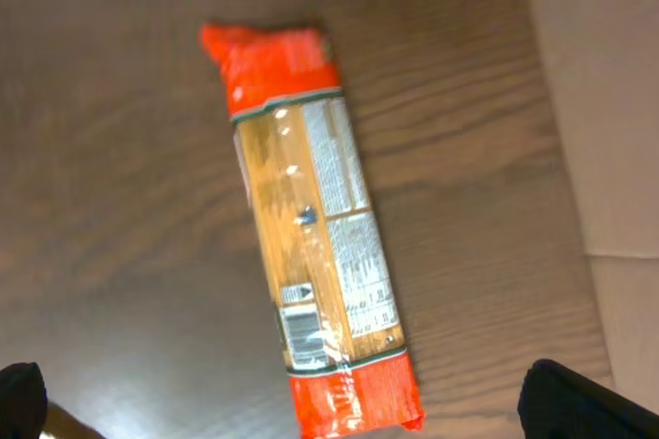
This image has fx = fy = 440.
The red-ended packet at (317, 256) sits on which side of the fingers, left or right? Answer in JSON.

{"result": "right"}

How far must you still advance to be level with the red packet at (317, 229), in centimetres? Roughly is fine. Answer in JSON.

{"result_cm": 20}

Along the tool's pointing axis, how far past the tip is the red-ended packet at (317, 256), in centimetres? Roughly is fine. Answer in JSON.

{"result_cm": 19}

